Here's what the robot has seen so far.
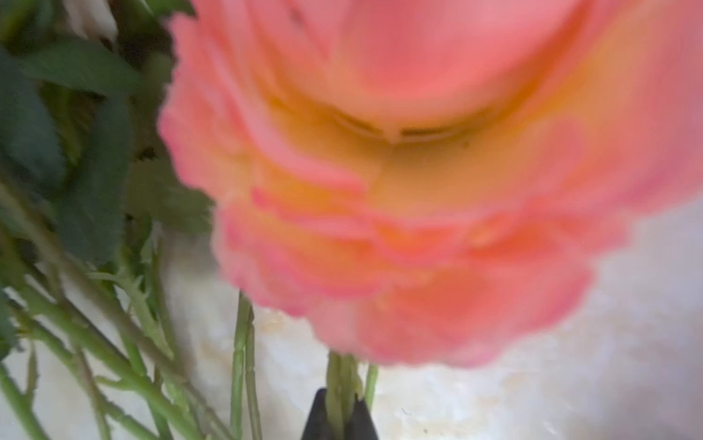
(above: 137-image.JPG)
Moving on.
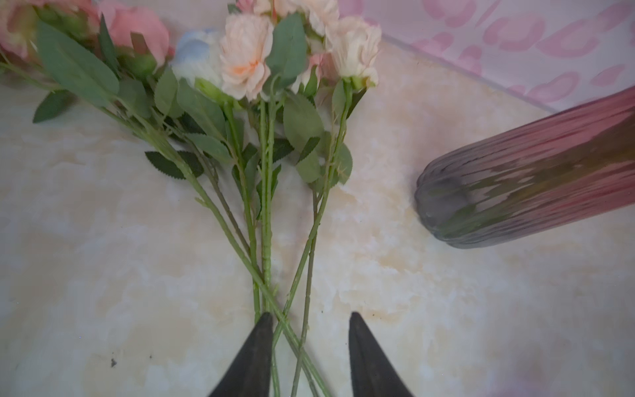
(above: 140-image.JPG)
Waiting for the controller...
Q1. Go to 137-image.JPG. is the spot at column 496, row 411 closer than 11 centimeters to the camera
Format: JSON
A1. {"value": false}

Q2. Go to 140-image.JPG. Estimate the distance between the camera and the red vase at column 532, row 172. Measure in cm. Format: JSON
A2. {"value_cm": 16.4}

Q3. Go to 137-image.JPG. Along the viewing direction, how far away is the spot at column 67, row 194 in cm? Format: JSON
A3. {"value_cm": 10.9}

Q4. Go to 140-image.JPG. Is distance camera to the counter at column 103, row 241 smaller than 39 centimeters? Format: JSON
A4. {"value": true}

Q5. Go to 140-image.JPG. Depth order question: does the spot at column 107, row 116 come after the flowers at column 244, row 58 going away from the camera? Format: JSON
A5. {"value": true}

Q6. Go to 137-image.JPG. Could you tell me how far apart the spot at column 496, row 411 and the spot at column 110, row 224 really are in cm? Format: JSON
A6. {"value_cm": 19.2}

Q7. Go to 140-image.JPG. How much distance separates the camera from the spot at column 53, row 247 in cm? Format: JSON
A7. {"value_cm": 18.2}

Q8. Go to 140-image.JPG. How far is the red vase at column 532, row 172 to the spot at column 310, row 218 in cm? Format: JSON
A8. {"value_cm": 18.4}

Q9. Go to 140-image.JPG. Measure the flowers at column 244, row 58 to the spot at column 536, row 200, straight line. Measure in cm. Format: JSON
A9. {"value_cm": 24.7}

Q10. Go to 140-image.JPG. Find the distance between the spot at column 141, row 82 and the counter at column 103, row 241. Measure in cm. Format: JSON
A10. {"value_cm": 13.8}

